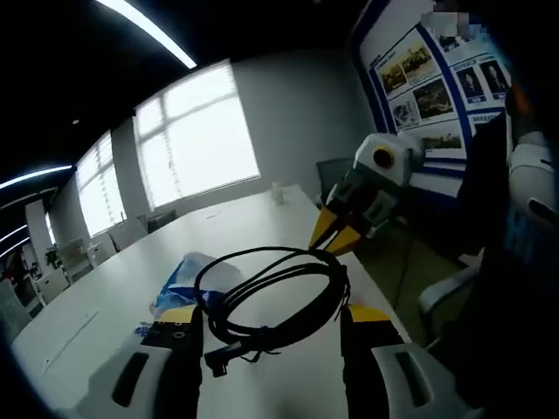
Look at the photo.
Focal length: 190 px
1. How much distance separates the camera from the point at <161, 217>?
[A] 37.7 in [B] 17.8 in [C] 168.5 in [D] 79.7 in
[D]
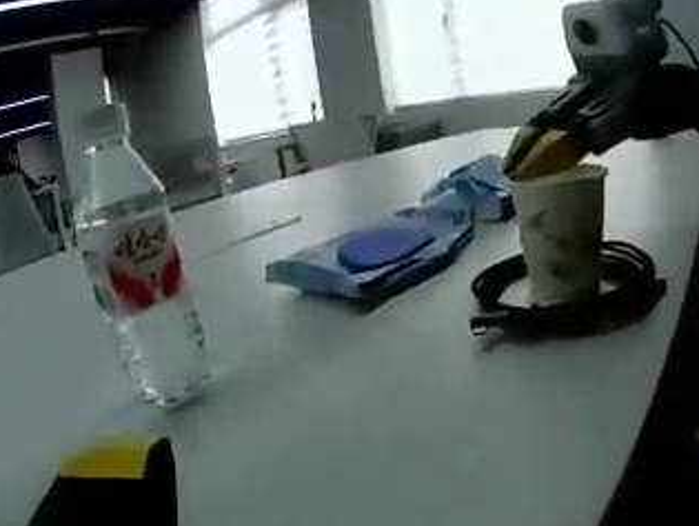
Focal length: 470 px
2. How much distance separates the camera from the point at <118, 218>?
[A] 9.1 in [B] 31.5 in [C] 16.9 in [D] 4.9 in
[A]
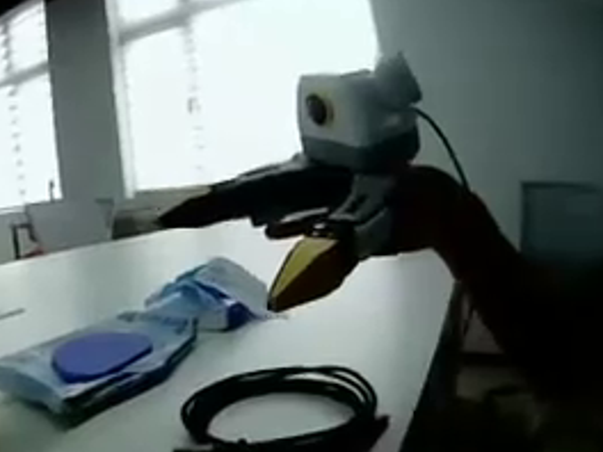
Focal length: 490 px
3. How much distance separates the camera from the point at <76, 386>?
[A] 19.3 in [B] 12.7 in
[B]
